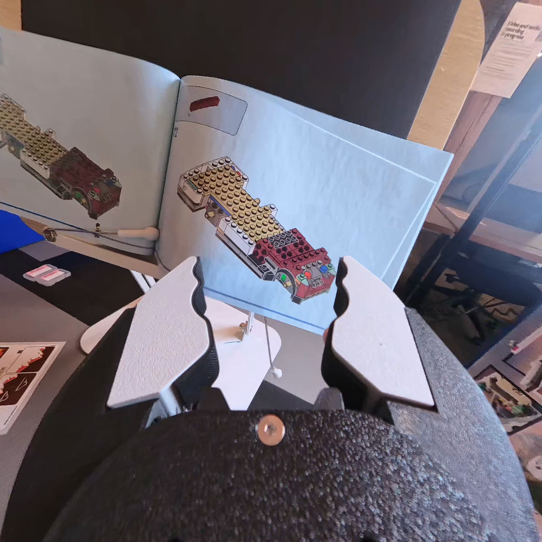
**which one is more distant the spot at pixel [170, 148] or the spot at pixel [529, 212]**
The spot at pixel [529, 212] is farther.

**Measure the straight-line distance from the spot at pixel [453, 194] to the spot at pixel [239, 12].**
It's about 124 inches.

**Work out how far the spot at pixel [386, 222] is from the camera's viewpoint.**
Maybe 6 inches.

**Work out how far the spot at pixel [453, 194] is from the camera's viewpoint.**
Maybe 97 inches.

